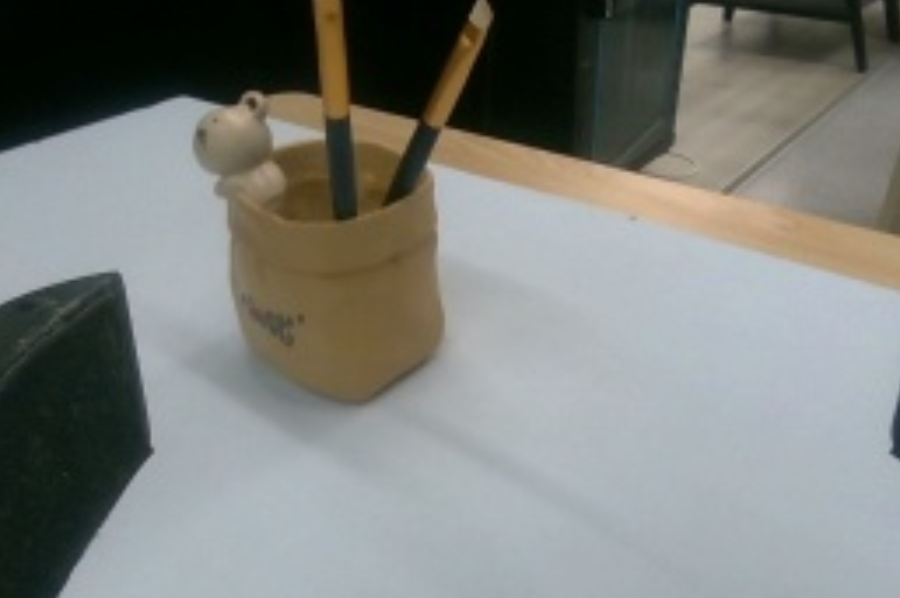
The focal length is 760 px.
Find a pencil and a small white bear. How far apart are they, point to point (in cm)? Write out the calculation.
Pencil: at (474, 33), depth ≈ 21.6 cm
Small white bear: at (232, 138), depth ≈ 25.6 cm
Difference in the image plane ≈ 8.3 cm
Depth difference = 25.6 - 21.6 = 4.0 cm
Total distance = sqrt(difference in the image plane^2 + depth difference^2) = sqrt(8.3^2 + 4.0^2) = 9.2 cm
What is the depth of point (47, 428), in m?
0.07
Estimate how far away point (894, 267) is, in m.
0.40
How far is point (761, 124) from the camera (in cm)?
249.7
